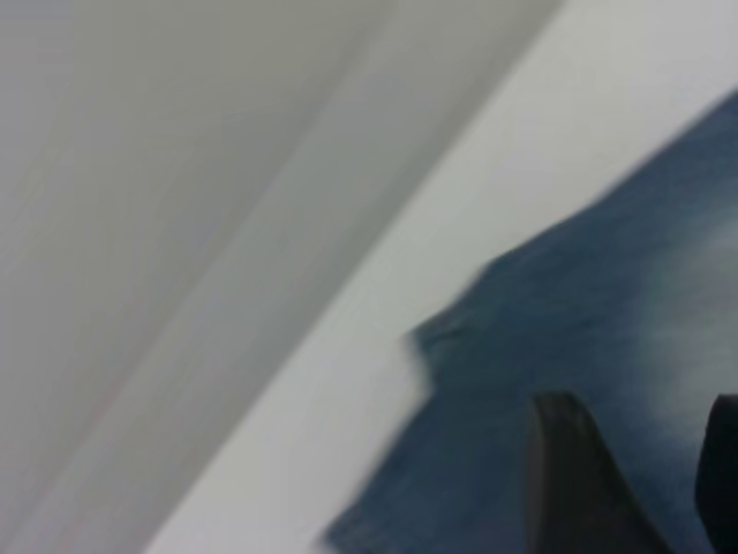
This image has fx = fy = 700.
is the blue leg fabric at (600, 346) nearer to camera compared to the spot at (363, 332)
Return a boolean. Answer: True
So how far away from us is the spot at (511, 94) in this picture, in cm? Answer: 32.3 centimetres
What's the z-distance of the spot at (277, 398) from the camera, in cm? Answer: 32.6 centimetres
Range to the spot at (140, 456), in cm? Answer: 36.3 centimetres
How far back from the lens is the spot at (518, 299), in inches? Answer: 11.0 inches
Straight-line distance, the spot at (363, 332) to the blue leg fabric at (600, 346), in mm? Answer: 105 millimetres
